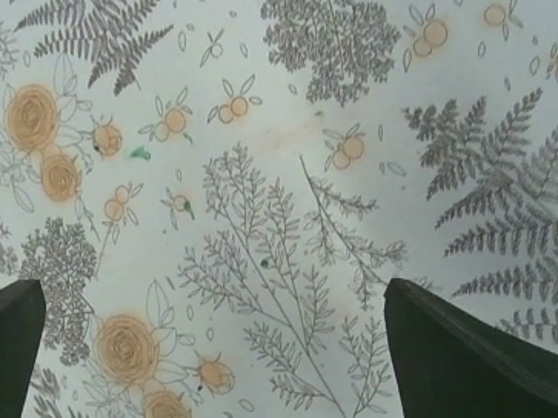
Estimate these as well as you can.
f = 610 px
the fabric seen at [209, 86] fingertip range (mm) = 179
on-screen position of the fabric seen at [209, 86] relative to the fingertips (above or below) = above
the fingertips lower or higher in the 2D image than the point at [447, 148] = lower
